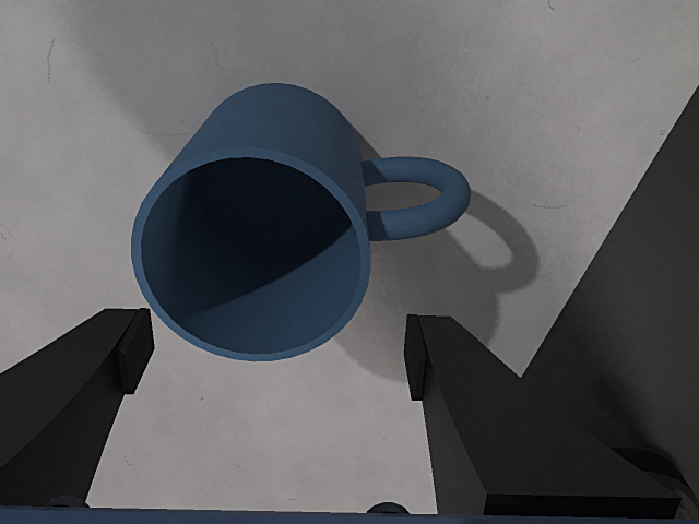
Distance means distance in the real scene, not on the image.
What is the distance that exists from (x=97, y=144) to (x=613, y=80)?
8.49 inches

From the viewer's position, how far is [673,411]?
12.96 inches

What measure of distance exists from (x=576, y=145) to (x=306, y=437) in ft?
0.659

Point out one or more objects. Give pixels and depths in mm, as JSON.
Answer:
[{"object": "mug", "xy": [274, 225], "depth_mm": 274}]

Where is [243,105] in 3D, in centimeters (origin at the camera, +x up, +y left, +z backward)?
(5.6, 3.8, -21.8)

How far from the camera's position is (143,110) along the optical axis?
0.255 m

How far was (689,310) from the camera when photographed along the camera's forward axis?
11.86 inches

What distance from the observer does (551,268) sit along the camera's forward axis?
29.0 centimetres

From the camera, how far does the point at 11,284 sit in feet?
0.954

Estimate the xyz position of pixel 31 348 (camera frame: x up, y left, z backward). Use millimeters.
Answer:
(-44, 161, -308)

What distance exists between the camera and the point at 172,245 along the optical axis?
0.213 meters

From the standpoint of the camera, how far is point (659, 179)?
0.889 feet

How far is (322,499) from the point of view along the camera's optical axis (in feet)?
1.171
